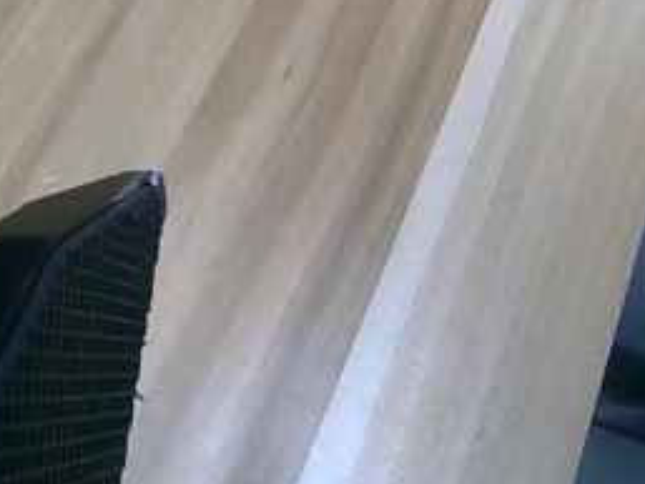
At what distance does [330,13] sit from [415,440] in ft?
0.365

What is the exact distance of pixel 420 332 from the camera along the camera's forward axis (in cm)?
22.9

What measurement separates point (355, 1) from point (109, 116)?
0.070 m

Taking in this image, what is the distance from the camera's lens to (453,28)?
25.5 cm

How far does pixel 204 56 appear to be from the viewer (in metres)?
0.256

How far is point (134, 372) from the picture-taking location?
0.321ft

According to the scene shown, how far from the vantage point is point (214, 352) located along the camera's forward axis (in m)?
0.230

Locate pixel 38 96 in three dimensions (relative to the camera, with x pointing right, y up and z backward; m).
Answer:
(-0.071, 0.037, -0.253)

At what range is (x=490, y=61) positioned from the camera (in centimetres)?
25.2

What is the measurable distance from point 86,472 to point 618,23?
0.211m

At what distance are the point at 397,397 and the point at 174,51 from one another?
0.105m

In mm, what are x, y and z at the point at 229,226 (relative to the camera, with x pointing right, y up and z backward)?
(-22, 4, -240)

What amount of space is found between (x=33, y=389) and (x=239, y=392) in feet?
0.506

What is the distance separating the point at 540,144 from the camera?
0.243 metres

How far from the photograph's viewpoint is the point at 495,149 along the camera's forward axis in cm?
24.3

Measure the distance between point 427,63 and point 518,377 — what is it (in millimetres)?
83

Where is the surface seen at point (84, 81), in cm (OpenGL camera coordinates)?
(-6.0, 4.1, -25.4)

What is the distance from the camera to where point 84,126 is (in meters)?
0.250
